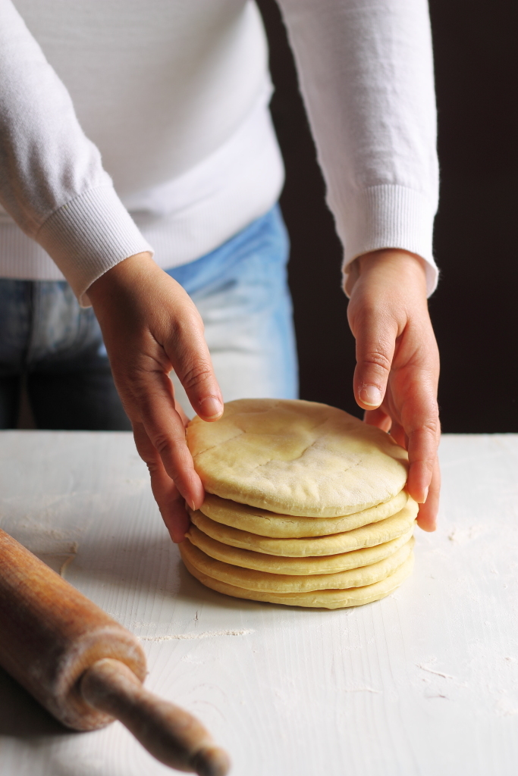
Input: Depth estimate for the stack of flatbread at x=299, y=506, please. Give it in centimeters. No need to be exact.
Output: about 69 cm
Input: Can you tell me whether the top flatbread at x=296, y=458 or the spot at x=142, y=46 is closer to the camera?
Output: the top flatbread at x=296, y=458
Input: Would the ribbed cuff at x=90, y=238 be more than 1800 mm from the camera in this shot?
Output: no
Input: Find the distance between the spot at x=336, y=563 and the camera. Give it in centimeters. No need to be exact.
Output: about 70 cm
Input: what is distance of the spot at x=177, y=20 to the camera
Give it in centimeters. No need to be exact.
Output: about 89 cm
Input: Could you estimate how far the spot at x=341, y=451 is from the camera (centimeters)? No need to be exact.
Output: about 75 cm
